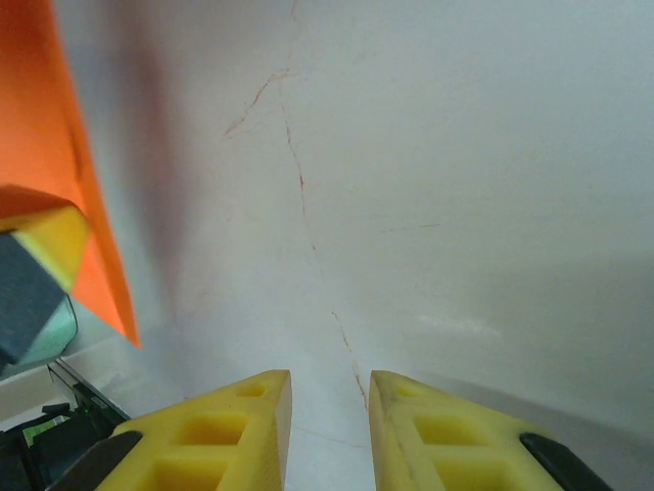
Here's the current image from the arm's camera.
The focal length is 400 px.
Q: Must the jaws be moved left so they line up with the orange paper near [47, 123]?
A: Yes
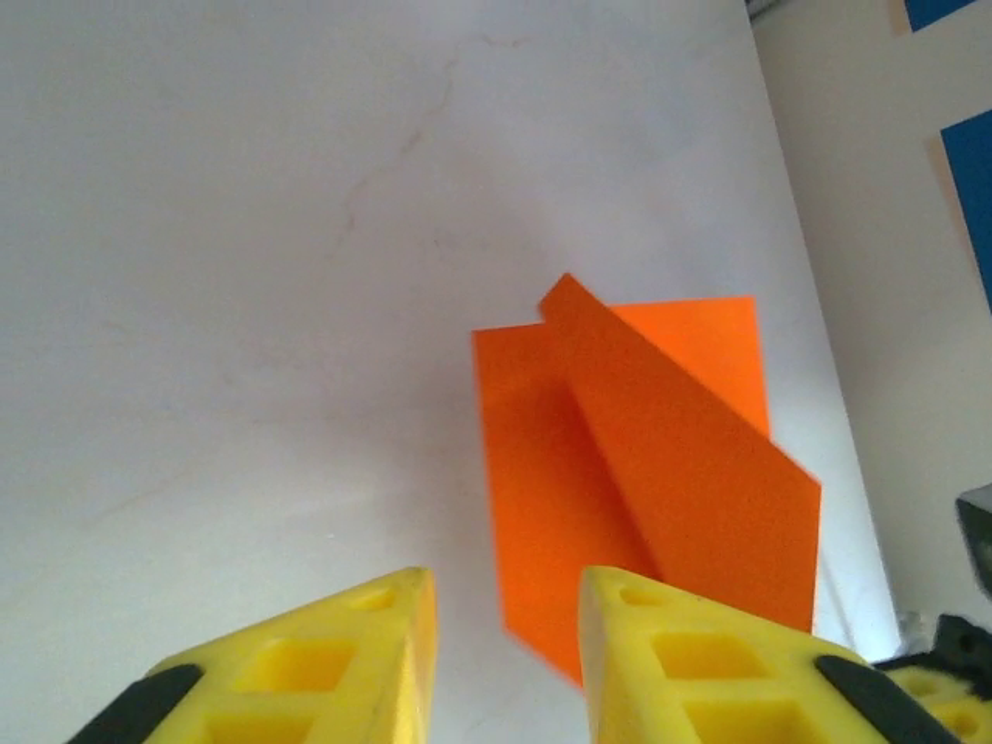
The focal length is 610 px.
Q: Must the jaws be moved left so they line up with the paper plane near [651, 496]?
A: No
